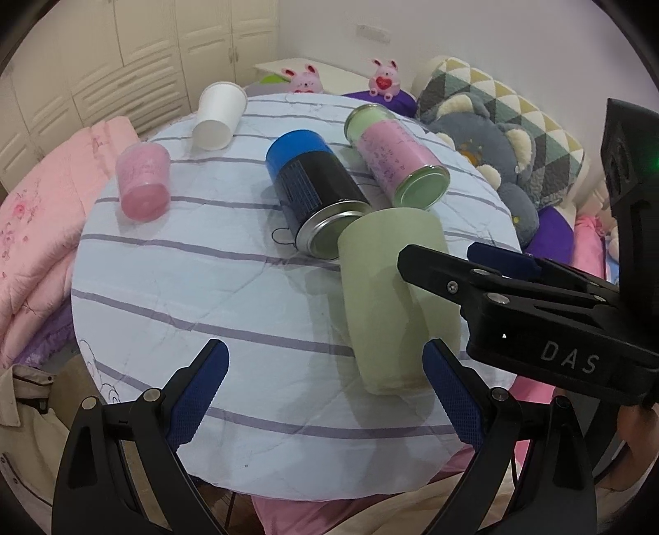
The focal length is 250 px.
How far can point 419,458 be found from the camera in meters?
0.129

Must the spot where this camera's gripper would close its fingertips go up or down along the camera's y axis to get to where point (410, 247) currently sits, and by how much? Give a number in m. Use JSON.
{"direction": "up", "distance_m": 0.046}

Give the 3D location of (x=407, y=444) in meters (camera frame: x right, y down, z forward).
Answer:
(0.056, 0.116, 0.135)

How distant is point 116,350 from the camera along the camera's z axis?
0.148 metres

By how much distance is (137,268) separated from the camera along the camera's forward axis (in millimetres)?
187

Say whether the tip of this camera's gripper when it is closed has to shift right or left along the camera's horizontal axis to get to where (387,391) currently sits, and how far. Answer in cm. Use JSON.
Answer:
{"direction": "right", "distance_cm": 3.5}

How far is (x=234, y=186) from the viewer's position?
0.807ft

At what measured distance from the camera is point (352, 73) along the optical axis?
116.8cm

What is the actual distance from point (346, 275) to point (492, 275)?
0.089 metres

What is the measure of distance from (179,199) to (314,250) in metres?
0.165

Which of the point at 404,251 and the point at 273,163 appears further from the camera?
the point at 273,163

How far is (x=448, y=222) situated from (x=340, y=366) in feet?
0.611

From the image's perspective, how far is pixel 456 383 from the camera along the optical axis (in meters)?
0.075

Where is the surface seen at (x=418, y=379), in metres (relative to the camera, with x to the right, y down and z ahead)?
(0.049, 0.056, 0.117)

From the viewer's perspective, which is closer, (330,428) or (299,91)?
(330,428)

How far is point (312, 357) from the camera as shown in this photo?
166 mm

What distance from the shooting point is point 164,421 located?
0.057 metres

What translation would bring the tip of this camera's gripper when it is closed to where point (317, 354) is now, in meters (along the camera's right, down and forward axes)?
(-0.004, 0.023, 0.037)

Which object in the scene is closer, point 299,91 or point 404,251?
point 404,251

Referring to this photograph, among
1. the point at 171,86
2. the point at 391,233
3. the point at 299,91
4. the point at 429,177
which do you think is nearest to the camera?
the point at 391,233

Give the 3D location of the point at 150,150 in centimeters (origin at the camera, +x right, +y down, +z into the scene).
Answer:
(-18.0, -12.4, 19.6)

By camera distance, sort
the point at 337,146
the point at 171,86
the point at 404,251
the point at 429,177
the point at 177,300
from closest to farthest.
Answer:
the point at 404,251 < the point at 177,300 < the point at 429,177 < the point at 337,146 < the point at 171,86

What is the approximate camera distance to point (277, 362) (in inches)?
6.38

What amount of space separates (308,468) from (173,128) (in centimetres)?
46.4

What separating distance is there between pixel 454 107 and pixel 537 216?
44.4 centimetres

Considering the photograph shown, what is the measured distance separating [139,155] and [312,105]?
0.286m

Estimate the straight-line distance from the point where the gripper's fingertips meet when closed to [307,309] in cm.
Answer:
5.6
